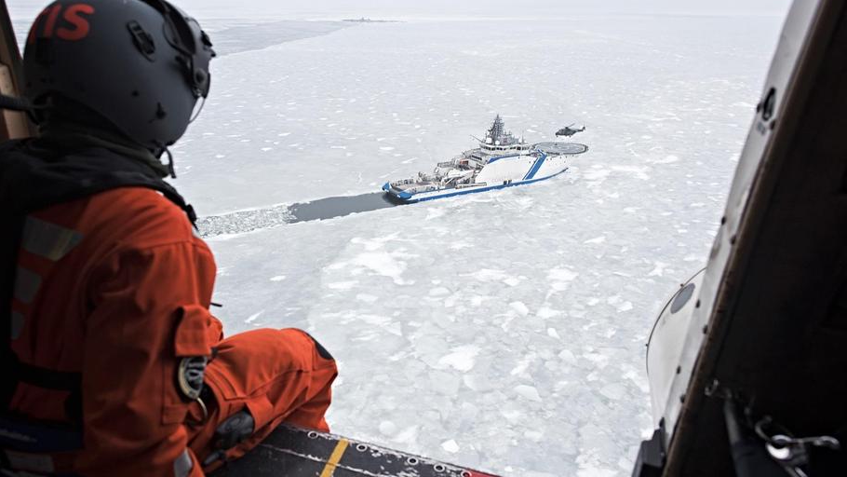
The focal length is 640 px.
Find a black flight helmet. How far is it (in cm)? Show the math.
Position in the image: (121, 61)
Endpoints: (29, 34), (207, 90)
Apparent span = sqrt((207 - 29)^2 + (90 - 34)^2) = 187 px
Physical span: about 28.0 cm
Depth = focal length * physical span / apparent span = 640 * 28.0 / 187 = 95.8 cm
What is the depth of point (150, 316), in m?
0.83
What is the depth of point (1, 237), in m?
0.88
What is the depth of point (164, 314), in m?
0.84
